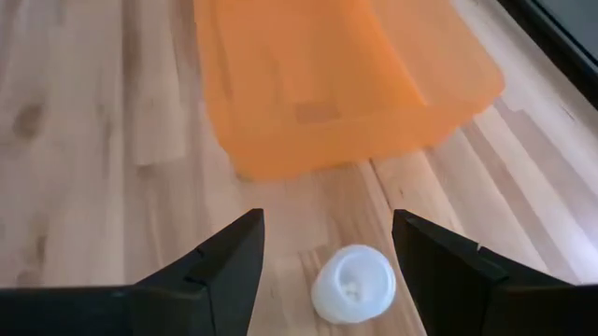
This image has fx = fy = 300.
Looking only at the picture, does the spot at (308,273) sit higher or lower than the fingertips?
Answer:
lower
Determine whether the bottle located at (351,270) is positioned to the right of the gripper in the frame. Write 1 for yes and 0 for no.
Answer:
1
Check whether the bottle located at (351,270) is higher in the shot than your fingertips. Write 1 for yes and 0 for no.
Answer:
0
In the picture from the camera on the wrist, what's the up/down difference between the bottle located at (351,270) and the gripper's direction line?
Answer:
0.065 meters down
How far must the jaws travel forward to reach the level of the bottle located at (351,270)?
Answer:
0.052 meters
